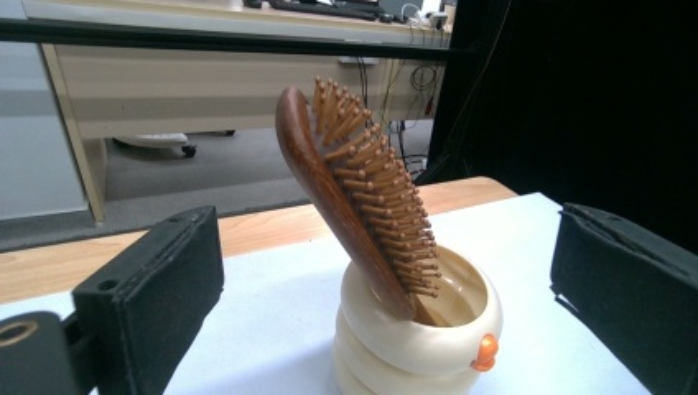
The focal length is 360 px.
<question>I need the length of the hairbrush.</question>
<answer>approximately 12.1 centimeters</answer>
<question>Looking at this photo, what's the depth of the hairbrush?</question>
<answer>approximately 13.9 centimeters</answer>
